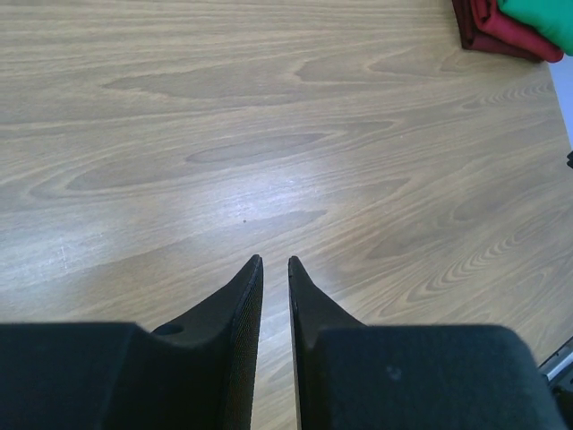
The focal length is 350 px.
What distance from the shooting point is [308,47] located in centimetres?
38.9

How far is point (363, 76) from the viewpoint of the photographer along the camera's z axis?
42.2cm

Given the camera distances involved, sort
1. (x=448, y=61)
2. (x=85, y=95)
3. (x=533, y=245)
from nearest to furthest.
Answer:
(x=85, y=95), (x=448, y=61), (x=533, y=245)

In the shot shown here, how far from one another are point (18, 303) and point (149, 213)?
0.109m

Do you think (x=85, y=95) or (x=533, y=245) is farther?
(x=533, y=245)

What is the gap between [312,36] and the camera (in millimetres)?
393

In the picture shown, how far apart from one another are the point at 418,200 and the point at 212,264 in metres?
0.272

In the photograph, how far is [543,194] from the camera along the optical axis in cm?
57.6

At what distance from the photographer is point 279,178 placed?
35.3 centimetres

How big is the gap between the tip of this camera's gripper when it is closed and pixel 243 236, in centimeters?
18.4

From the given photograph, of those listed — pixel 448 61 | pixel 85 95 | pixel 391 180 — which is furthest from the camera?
pixel 448 61

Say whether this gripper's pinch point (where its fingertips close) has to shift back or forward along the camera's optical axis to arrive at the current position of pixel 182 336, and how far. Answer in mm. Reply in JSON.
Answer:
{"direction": "back", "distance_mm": 80}

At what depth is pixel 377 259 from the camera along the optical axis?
0.399 meters

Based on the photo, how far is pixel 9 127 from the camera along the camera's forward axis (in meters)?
0.255

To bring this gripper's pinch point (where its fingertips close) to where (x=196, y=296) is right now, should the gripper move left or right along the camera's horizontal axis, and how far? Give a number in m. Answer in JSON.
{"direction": "left", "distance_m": 0.074}

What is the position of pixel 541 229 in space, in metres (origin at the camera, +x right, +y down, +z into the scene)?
(0.409, 0.017, 0.561)

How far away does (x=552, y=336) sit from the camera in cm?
54.3

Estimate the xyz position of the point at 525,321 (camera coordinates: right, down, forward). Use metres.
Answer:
(0.351, 0.151, 0.515)

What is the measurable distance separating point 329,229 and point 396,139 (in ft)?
0.511

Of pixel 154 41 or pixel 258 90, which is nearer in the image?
pixel 154 41

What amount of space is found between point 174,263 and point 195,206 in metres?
0.053

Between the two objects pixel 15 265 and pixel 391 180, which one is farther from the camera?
pixel 391 180

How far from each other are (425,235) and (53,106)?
0.408 metres

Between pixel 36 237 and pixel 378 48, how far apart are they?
0.419m

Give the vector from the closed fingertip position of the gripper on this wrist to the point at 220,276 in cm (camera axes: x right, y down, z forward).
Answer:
(-5.5, 3.2, 16.5)

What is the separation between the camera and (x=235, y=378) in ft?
0.252

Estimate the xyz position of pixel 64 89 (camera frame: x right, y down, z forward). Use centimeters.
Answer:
(-17.7, -10.3, 27.4)
